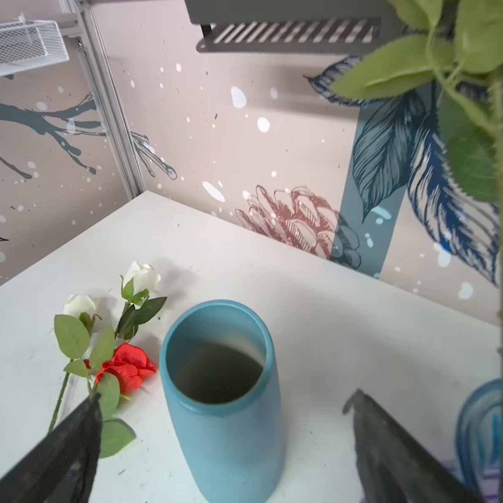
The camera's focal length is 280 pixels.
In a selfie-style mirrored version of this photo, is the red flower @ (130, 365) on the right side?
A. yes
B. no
A.
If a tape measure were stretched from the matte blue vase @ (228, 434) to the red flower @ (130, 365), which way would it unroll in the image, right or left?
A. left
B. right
A.
